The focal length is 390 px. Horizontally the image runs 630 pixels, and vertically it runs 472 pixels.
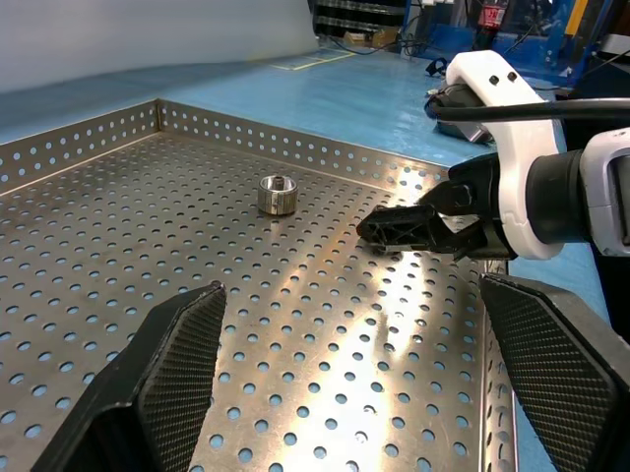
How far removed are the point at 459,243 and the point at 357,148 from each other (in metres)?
0.182

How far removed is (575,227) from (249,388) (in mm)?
177

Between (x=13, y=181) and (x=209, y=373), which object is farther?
(x=13, y=181)

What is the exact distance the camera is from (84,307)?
229 mm

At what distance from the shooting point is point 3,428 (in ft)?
0.551

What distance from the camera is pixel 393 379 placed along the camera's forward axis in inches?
8.22

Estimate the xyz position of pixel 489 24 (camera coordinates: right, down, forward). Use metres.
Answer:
(0.470, -0.577, 1.030)

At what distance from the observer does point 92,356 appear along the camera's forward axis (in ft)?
0.664

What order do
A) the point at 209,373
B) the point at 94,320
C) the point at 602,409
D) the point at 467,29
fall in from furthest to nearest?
the point at 467,29 > the point at 94,320 > the point at 209,373 > the point at 602,409

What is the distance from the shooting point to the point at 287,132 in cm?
40.1

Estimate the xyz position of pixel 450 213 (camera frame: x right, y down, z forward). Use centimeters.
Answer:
(8.1, -1.4, 23.3)

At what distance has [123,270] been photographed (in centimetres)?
25.9

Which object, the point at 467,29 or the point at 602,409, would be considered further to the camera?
the point at 467,29

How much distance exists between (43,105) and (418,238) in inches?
19.22

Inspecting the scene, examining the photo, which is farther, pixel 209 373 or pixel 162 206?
pixel 162 206

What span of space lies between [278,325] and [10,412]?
13.3cm

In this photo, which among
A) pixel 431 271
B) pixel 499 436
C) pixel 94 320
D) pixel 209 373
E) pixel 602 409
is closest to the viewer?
pixel 602 409

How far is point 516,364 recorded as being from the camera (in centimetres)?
8.6

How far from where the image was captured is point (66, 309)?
0.743 feet

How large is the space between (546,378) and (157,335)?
75mm

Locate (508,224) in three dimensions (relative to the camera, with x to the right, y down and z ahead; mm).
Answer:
(100, -7, 199)

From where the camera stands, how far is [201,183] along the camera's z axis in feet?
1.211

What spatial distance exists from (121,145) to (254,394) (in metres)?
0.337
